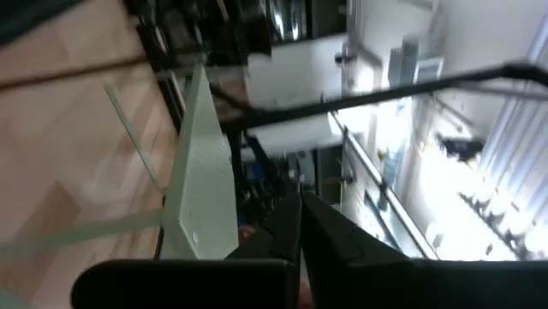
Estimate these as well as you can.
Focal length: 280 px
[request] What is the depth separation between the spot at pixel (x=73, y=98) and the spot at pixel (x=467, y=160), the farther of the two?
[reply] About 7.6 feet.
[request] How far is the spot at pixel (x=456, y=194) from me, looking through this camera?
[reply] About 8.9 feet.
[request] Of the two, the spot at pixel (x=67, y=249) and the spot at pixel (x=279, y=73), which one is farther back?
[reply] The spot at pixel (x=279, y=73).
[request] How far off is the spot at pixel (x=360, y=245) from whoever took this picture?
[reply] About 0.2 feet.
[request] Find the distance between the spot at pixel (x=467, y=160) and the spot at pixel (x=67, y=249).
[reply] About 10.2 feet.
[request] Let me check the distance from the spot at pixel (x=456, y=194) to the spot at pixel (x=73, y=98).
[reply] About 10.4 feet.
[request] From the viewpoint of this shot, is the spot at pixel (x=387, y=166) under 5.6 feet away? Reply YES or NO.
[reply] NO.
